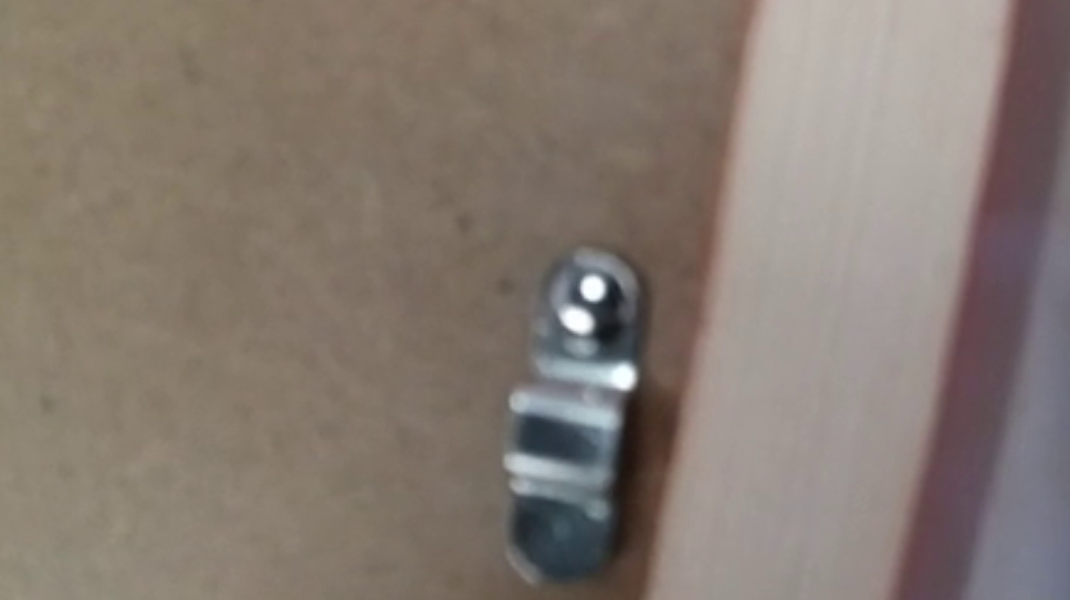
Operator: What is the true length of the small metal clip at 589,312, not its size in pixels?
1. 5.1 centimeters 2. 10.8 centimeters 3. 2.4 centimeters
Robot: 3
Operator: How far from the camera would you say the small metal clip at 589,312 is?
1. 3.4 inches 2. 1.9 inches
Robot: 1
